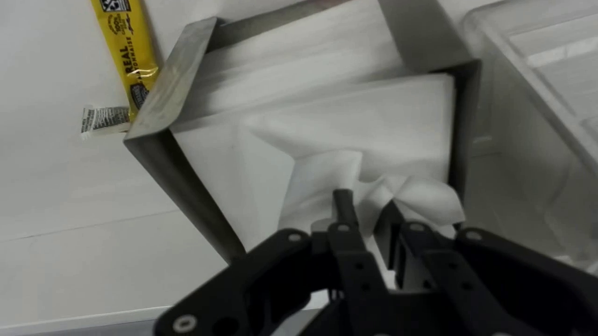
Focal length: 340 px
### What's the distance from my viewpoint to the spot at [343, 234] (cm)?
12.4 centimetres

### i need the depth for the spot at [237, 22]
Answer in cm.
21.4 centimetres

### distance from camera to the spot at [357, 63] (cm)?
15.1 centimetres

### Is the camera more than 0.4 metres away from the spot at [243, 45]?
no

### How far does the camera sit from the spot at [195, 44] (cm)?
19.1 centimetres

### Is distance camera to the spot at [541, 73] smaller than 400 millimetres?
yes

